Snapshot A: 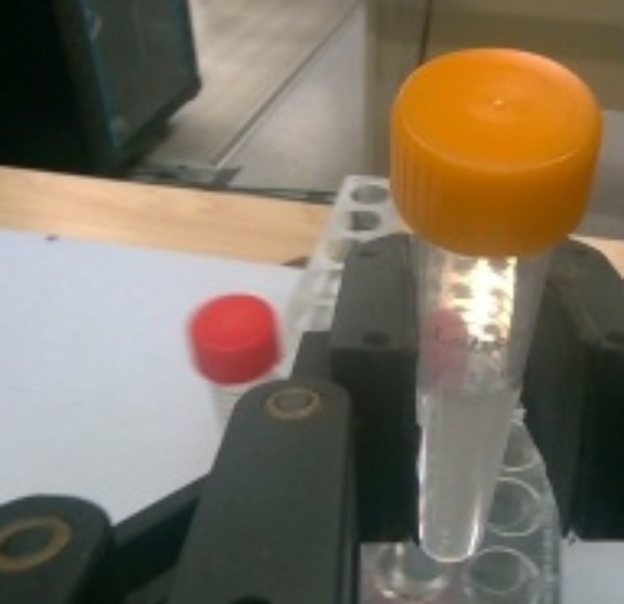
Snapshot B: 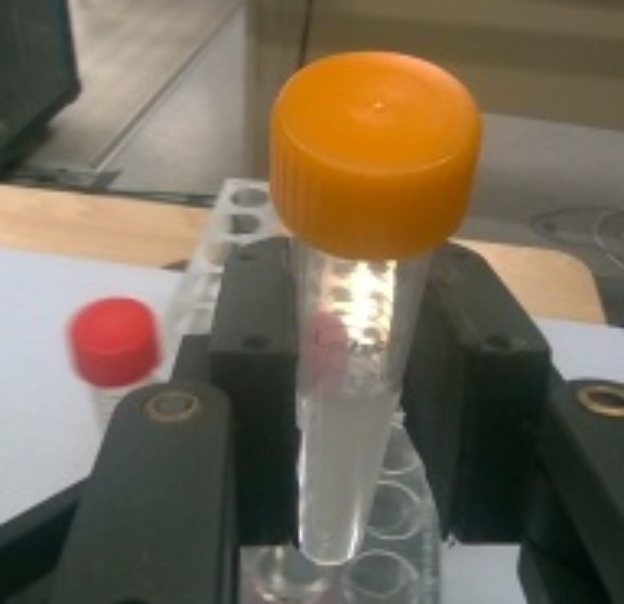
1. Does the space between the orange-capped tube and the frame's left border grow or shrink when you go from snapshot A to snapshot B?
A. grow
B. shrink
B
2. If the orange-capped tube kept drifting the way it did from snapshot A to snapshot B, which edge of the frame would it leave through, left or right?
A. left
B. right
A
